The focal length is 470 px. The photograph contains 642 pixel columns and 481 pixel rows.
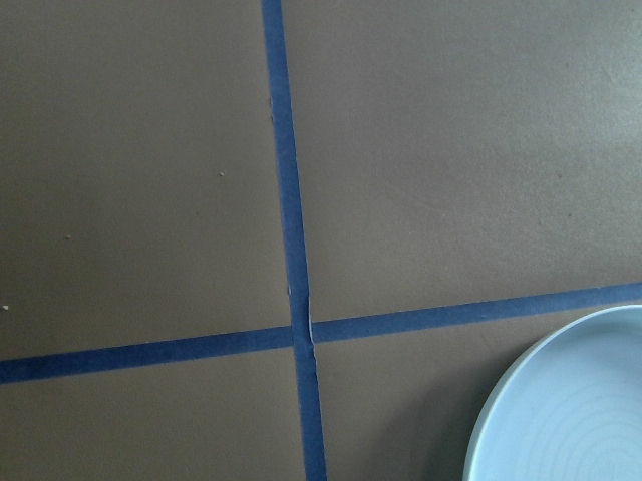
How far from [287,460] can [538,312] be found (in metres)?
0.15

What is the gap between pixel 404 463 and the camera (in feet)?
0.76

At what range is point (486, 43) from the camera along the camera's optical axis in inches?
10.14

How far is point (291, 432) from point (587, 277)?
0.18 metres

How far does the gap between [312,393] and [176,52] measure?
0.18 m

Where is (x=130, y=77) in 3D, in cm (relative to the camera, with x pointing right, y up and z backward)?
(-9.0, 8.2, -22.4)

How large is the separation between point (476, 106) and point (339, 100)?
75 mm

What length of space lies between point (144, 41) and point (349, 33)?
0.10 m

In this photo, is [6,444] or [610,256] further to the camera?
[610,256]

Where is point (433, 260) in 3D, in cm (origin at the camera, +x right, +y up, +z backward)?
(5.8, -0.5, -24.4)

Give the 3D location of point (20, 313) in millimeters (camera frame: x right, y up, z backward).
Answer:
(-133, -28, -208)

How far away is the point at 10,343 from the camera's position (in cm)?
20.7

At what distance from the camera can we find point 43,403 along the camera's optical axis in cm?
20.7

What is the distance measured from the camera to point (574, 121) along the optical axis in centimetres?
26.3

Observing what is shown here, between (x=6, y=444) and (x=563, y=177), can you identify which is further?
(x=563, y=177)

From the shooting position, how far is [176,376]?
218mm

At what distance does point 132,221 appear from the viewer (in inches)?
8.63

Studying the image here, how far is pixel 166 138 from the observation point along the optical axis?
225 millimetres

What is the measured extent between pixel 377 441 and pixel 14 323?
17.6cm

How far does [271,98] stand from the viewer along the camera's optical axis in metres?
0.23
